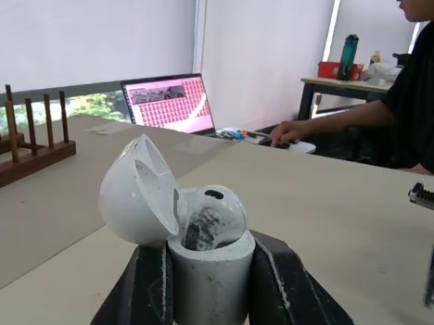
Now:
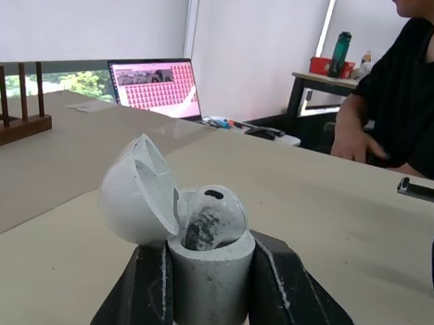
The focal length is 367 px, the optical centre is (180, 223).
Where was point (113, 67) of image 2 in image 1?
[126, 87]
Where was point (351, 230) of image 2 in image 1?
[379, 238]
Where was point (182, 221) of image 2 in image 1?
moved
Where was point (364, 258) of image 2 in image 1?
[396, 267]
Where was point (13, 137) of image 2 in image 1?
[41, 165]
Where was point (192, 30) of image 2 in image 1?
[200, 45]
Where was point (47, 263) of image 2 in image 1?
[90, 289]
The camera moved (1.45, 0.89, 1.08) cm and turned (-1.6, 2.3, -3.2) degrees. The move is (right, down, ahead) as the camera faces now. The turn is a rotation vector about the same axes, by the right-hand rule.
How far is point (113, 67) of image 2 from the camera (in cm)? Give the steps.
In image 1: (126, 87)
Lens distortion: small
Without the rotation = (126, 87) rotated by (1.6, -2.3, 3.2) degrees = (118, 71)
Disparity in x = 118 - 113 = 5 px, too small to triangulate
Estimated depth ≈ 97.4 cm
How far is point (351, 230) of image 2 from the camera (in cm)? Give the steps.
In image 1: (379, 238)
Lens distortion: small
Without the rotation = (379, 238) rotated by (1.6, -2.3, 3.2) degrees = (359, 238)
Disparity in x = 359 - 351 = 8 px, too small to triangulate
Estimated depth ≈ 35.6 cm
